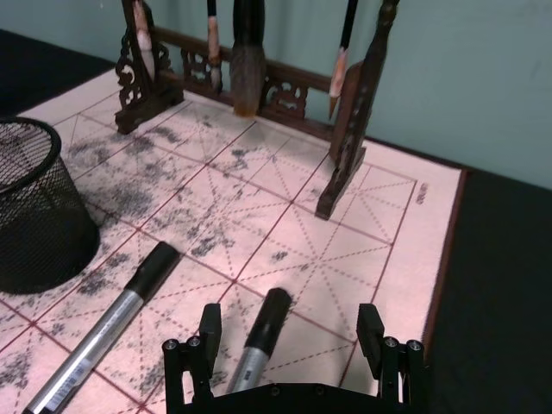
[request] Locate a marker with one point. It may not be in the frame, in which case answer 'absent'.
[reply] (260, 331)
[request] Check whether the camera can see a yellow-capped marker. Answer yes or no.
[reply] no
[request] Distance from camera: which is greater, the spot at pixel (366, 134) or the spot at pixel (467, 126)?
[reply] the spot at pixel (366, 134)
